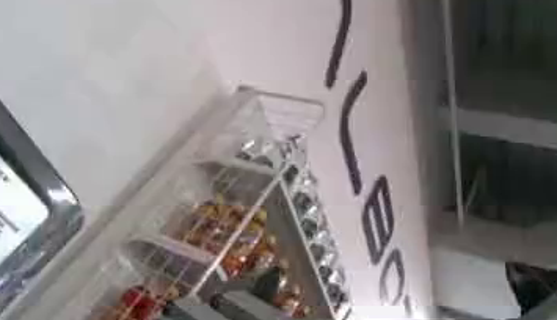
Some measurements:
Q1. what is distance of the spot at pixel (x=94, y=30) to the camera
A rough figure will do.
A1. About 36 centimeters from the camera.

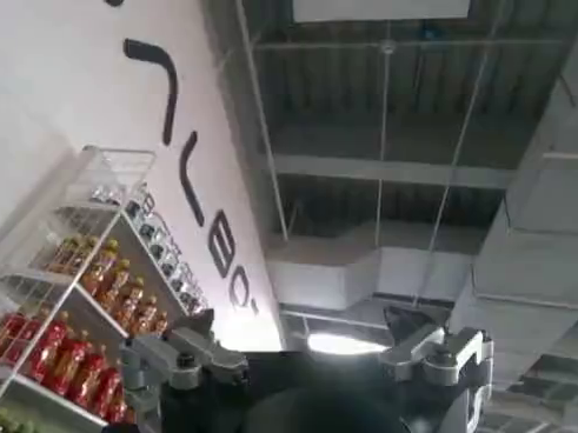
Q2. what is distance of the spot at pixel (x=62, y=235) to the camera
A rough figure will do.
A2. About 38 centimeters from the camera.

